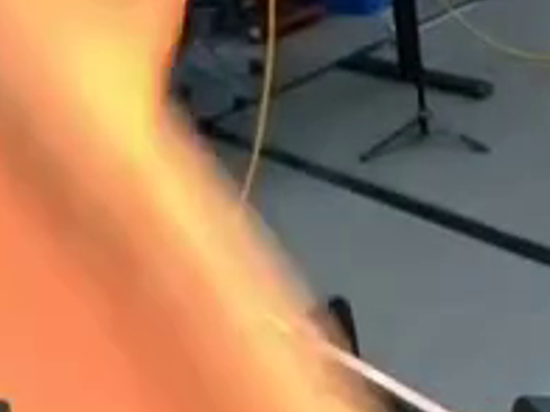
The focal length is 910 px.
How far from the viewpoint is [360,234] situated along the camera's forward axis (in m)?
2.748

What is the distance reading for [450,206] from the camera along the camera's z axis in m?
2.791

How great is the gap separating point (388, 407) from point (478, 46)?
3.423m

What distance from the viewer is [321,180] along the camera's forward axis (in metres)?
3.100

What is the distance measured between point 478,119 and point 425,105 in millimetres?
246

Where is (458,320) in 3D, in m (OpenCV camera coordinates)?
(0.446, 0.287, 2.280)

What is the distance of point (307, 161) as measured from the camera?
10.668 ft

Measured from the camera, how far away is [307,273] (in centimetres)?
260.7

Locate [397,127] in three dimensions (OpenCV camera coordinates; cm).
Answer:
(43.0, -27.5, 338.6)

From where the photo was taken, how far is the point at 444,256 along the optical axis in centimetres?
255.7

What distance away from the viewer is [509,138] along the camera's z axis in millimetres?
3126

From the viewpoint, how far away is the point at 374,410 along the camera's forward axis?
68.6 centimetres

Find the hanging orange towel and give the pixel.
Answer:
(88,197)

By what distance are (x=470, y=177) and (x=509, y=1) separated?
1.632 metres

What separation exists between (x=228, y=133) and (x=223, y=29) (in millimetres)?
631
